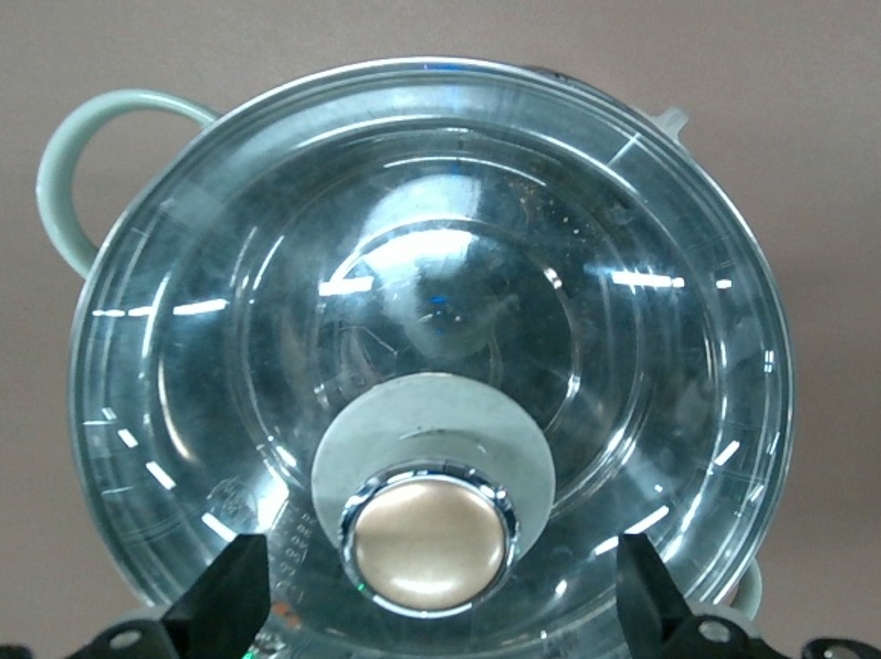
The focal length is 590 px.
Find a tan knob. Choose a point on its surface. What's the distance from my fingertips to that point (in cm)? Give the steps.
Where the fingertips would meet: at (444, 546), depth ≈ 16.4 cm
Tan knob: at (431, 537), depth ≈ 14.6 cm
Forward = object depth - fingertip depth = 14.6 - 16.4 = -1.8 cm
Right of the fingertips ≈ -0.2 cm
Down from the fingertips ≈ -0.9 cm
Straight-line distance = sqrt(forward^2 + right^2 + down^2) = sqrt((-1.8)^2 + (-0.2)^2 + (-0.9)^2) = 2.0 cm
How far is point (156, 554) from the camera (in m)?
0.212
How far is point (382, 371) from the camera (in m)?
0.229
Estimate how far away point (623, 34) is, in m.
0.301
